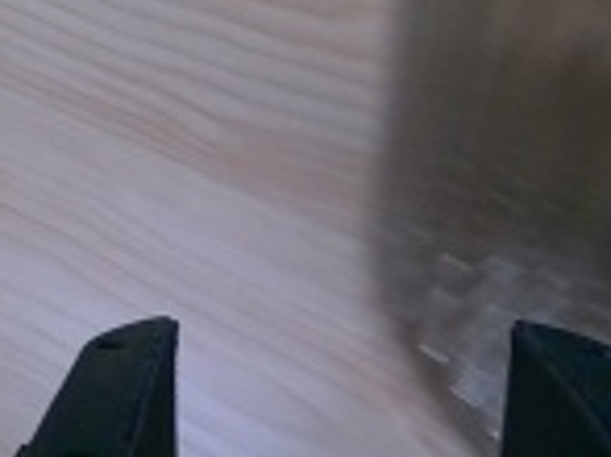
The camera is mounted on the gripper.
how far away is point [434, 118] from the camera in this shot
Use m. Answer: The camera is 0.230 m from point [434, 118].
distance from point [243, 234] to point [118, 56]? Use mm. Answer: About 71 mm, straight-line.
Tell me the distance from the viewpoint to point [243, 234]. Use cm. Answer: I'd estimate 19.6 cm.
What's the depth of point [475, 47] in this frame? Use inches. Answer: The camera is 10.0 in from point [475, 47].
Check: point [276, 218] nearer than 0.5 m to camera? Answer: yes
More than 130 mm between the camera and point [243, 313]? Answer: yes
